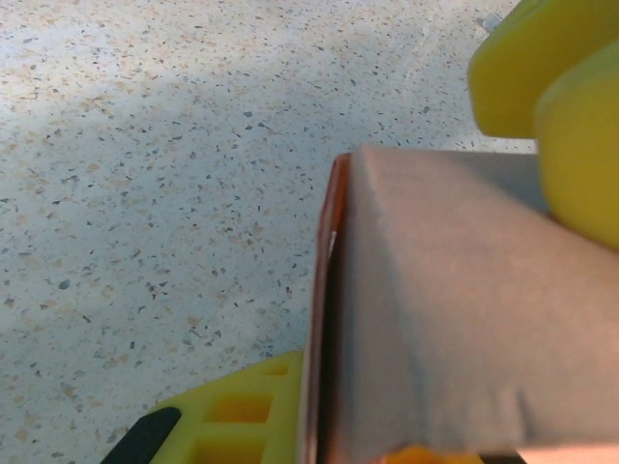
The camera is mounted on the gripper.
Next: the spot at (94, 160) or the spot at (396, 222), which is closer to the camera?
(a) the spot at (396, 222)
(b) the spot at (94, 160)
(a) the spot at (396, 222)
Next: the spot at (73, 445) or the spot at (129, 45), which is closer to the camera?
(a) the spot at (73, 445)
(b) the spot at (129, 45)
(a) the spot at (73, 445)
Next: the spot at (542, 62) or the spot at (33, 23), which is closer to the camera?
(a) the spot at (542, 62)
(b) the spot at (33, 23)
(a) the spot at (542, 62)
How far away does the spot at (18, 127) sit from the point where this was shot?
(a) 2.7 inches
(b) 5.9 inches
(b) 5.9 inches
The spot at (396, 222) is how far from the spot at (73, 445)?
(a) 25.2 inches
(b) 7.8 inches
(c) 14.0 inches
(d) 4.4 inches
(d) 4.4 inches
